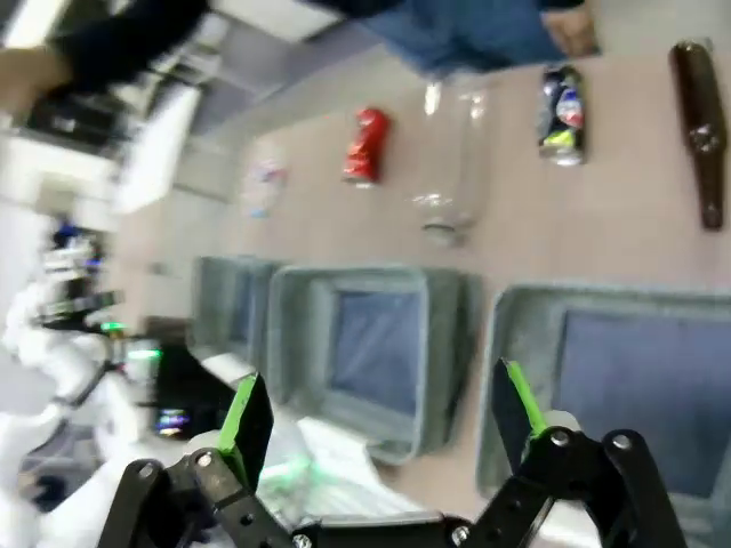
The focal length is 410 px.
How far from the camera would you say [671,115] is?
339mm

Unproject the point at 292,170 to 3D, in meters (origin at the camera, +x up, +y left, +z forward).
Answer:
(0.238, 0.154, 0.855)

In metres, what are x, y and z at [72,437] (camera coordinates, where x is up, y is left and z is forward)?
(-1.912, 3.617, 4.000)

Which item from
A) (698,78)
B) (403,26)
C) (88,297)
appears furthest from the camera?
(88,297)

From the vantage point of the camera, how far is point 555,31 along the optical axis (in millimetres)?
551

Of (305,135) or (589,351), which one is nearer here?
(589,351)

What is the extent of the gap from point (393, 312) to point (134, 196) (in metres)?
2.057

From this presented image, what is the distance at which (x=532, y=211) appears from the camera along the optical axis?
0.459m

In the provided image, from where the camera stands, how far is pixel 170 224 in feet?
5.742

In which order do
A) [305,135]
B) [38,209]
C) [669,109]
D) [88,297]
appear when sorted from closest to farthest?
[669,109]
[88,297]
[305,135]
[38,209]

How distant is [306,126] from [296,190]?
151 mm

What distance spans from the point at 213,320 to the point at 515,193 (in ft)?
2.289

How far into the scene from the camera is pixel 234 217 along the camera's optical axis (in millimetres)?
1024

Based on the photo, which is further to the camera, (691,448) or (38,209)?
(38,209)

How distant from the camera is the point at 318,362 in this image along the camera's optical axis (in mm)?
661

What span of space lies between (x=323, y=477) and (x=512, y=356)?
61.9cm

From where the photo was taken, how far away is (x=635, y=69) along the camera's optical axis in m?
0.370

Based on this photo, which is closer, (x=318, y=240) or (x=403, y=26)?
(x=403, y=26)

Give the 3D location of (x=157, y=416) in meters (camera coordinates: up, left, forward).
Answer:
(-0.836, 1.308, 2.304)

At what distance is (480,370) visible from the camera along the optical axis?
0.477m

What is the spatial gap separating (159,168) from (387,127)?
1482 millimetres

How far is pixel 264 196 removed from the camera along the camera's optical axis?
88.6 cm

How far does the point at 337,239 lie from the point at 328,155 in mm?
181
